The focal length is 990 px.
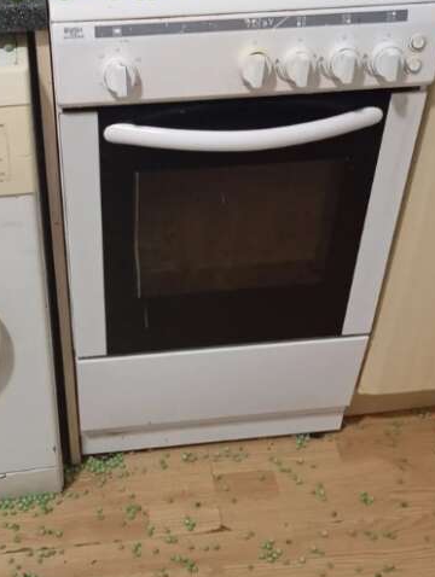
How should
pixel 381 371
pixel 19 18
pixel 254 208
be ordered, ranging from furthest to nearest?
pixel 381 371 → pixel 254 208 → pixel 19 18

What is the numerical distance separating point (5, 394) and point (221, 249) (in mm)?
455

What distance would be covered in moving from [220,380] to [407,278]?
0.39m

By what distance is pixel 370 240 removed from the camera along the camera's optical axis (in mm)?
1727

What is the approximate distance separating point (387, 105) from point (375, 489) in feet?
2.66

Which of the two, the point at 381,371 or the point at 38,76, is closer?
the point at 38,76

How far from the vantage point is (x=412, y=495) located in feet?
6.53

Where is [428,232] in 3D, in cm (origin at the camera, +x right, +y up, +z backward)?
(36, 9, -175)

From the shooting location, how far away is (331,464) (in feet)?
6.69

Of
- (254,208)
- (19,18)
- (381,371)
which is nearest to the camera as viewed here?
(19,18)

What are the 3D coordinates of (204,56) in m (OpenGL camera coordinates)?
(-0.02, 0.33, -1.44)

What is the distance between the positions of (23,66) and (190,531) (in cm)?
95

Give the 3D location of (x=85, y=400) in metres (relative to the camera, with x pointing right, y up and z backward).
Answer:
(-0.25, -0.21, -1.85)

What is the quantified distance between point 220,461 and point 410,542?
409mm

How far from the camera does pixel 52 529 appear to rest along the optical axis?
1875 millimetres

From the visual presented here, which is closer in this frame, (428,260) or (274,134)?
(274,134)

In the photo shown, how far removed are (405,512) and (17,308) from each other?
2.89ft

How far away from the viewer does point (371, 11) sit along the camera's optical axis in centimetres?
146

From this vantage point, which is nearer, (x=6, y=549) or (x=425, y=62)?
(x=425, y=62)

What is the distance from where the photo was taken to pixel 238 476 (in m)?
2.00

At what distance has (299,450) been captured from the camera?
6.76ft

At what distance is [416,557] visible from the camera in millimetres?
1877

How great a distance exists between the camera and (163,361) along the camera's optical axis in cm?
180
